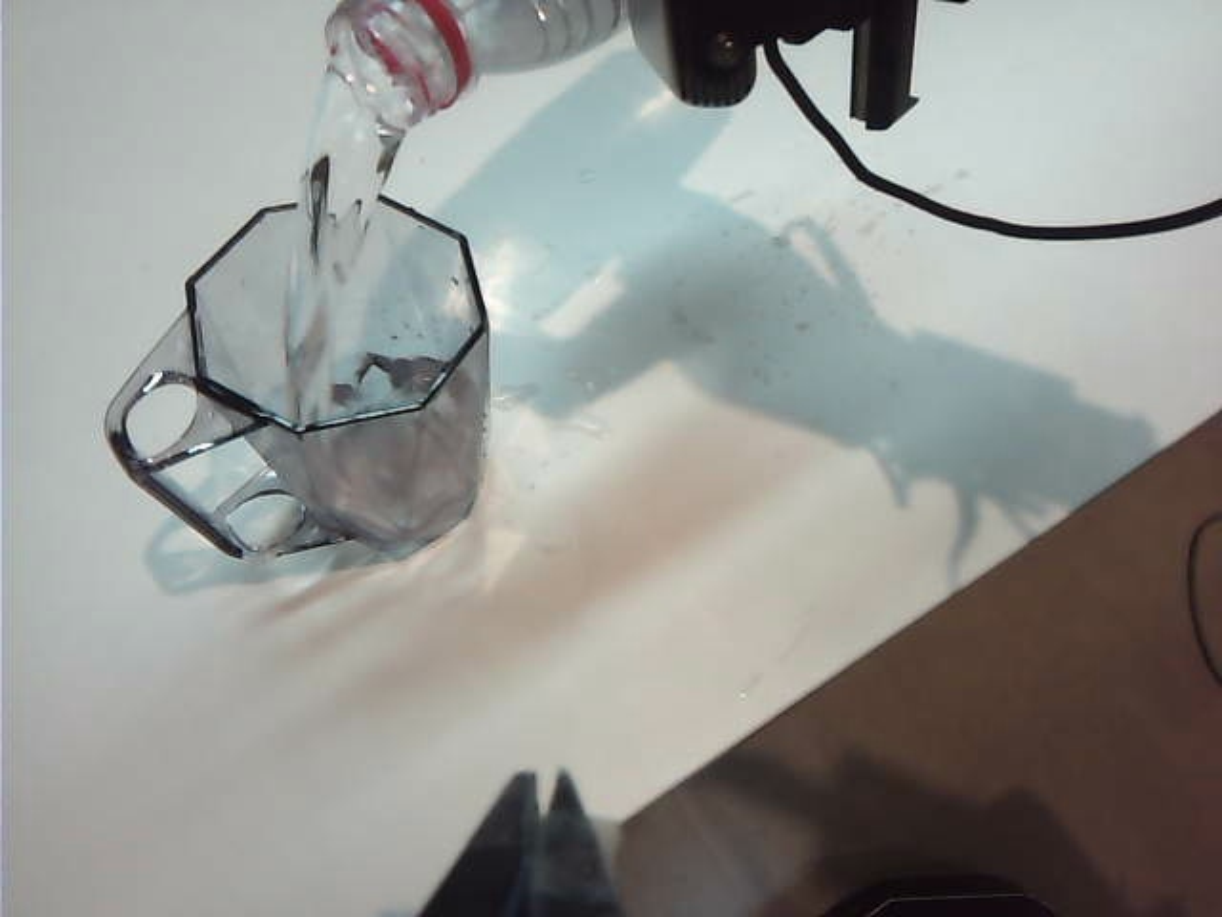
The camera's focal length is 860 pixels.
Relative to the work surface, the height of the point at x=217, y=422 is 9.9 cm.
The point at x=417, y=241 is 9.5 cm above the work surface.
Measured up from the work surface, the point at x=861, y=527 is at 0.0 cm.
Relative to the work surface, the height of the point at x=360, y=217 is 10.3 cm.
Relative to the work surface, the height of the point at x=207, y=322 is 10.0 cm.
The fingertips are 19.7 cm off the work surface.
